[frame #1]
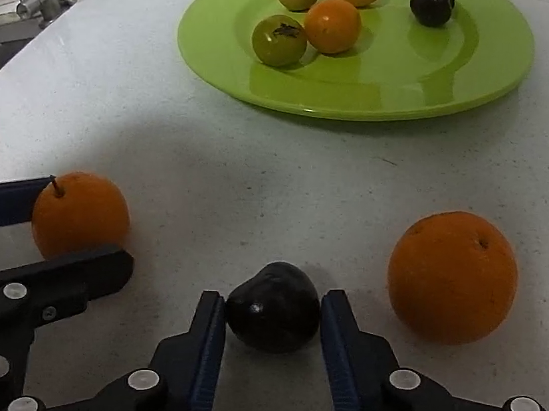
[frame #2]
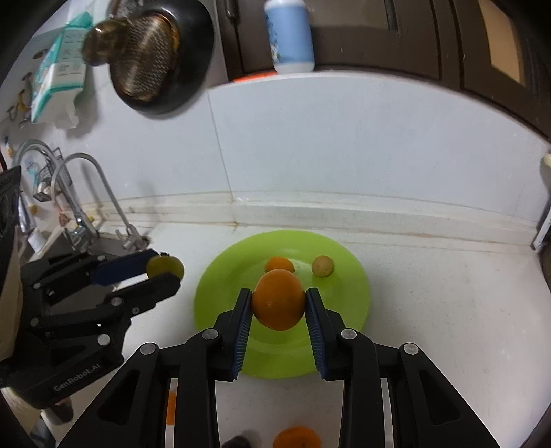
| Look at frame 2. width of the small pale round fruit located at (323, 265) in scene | 2.9 cm. |
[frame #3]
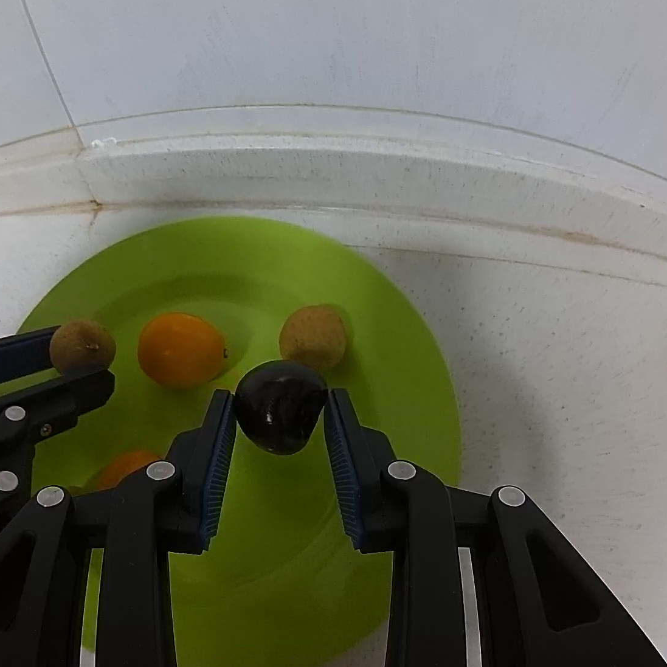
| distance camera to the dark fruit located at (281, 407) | 10.5 cm. |
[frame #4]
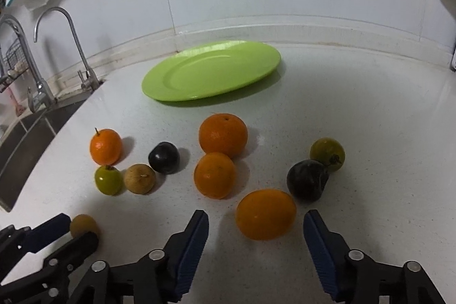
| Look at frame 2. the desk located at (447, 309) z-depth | 20.4 cm. |
